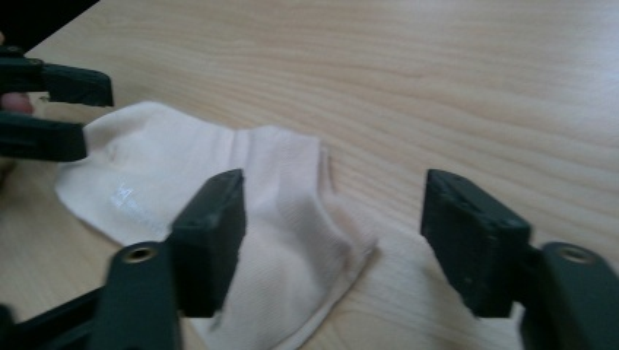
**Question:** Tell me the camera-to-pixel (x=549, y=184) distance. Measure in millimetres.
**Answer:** 122 mm

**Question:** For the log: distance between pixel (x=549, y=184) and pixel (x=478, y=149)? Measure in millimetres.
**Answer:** 29 mm

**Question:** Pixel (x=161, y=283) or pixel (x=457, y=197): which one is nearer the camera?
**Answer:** pixel (x=161, y=283)

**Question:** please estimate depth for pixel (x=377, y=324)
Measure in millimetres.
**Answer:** 111 mm

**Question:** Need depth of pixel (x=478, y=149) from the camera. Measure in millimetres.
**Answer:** 139 mm

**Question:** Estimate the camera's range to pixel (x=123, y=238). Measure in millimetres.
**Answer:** 163 mm

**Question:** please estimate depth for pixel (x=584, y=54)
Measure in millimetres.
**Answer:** 152 mm

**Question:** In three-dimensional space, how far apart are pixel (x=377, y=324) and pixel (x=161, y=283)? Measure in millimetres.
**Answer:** 82 mm

